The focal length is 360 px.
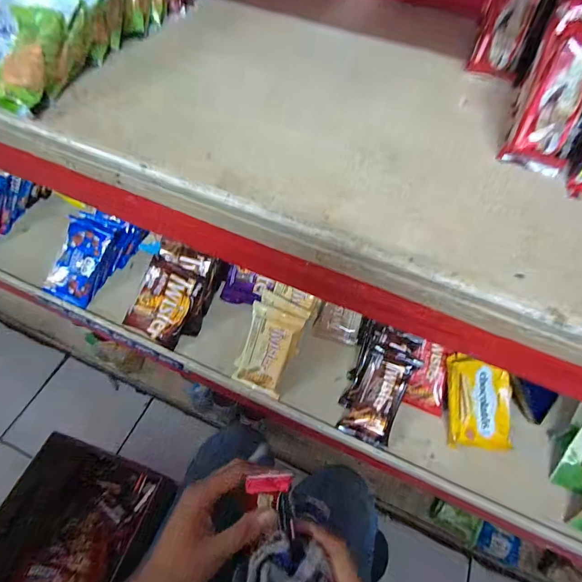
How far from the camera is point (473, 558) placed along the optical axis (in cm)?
83.7

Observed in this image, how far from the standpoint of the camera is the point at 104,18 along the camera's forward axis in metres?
0.307

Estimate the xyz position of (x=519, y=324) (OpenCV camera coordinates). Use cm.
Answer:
(12.6, 1.9, 20.5)

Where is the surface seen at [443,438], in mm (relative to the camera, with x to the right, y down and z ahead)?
(223, 217, 540)

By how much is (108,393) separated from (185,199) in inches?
53.37

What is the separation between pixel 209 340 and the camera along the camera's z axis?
628 millimetres

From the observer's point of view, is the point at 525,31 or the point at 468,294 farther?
the point at 525,31

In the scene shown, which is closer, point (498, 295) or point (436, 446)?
point (498, 295)

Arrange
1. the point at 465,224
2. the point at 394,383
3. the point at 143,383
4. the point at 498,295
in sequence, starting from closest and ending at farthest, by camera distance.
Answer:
the point at 498,295, the point at 465,224, the point at 394,383, the point at 143,383

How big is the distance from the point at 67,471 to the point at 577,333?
910 millimetres

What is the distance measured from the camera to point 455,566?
84.6 cm

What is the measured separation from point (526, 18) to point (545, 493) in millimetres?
570

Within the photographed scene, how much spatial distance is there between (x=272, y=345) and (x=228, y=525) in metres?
0.259

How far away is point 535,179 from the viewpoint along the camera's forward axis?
0.891ft

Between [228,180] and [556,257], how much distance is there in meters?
0.217

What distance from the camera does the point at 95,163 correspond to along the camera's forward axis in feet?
0.819

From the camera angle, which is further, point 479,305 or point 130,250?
point 130,250

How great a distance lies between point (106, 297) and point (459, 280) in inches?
24.53

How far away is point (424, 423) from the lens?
1.806ft

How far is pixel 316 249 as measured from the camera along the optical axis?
223 millimetres

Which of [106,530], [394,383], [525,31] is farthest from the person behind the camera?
[106,530]

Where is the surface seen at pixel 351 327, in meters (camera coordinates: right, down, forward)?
(0.102, 0.062, 0.624)

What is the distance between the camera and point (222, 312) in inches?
25.31
